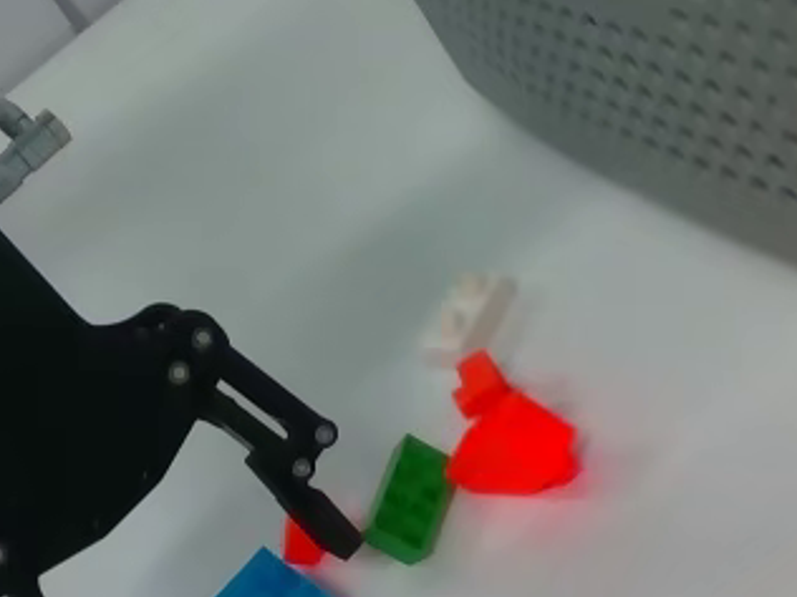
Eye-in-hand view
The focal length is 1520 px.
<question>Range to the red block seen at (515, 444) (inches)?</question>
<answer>15.4 in</answer>
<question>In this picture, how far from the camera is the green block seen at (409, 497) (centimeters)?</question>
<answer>40.2 cm</answer>
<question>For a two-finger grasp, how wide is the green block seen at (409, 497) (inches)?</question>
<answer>0.7 in</answer>
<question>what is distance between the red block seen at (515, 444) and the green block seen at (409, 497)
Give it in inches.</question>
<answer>1.3 in</answer>
